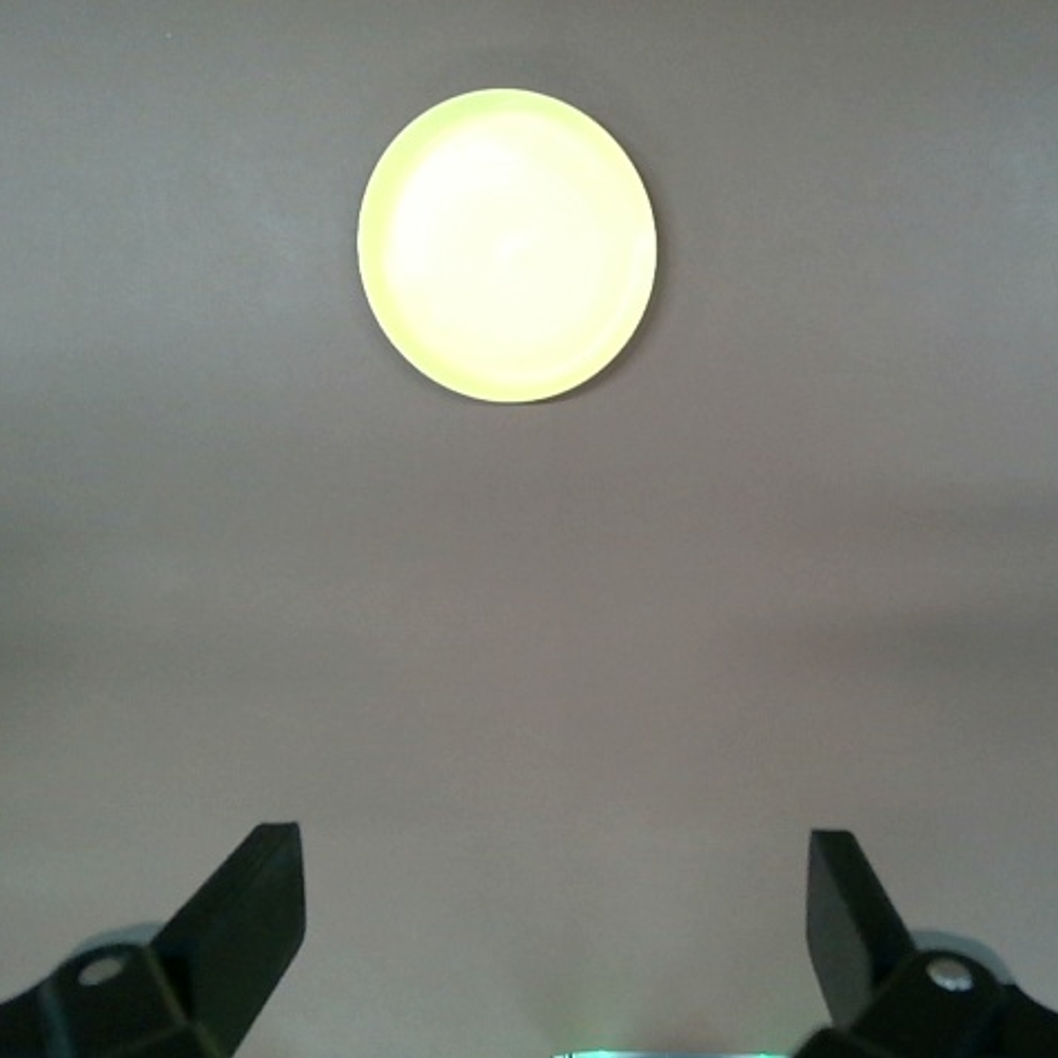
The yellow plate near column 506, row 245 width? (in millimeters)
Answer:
184 millimeters
